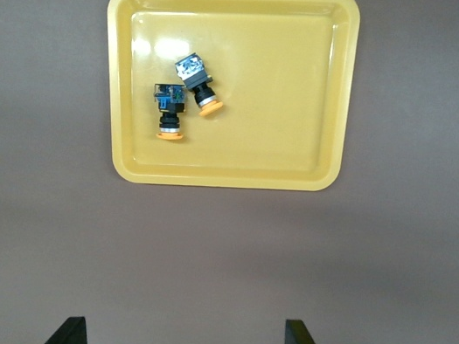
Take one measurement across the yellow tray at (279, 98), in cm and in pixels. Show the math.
Actual span ≈ 33.7 cm
Edges: (110, 92), (350, 92)
Span in the image = 350 - 110 = 240 px
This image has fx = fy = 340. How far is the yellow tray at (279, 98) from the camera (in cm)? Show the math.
Depth = focal length × actual span / span in the image = 340 × 33.7 / 240 = 47.7 cm
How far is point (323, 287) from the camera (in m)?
0.566
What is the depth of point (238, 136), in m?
0.510
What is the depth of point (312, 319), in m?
0.582
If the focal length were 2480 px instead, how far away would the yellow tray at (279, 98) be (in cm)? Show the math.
Depth = focal length × actual span / span in the image = 2480 × 33.7 / 240 = 348.2 cm
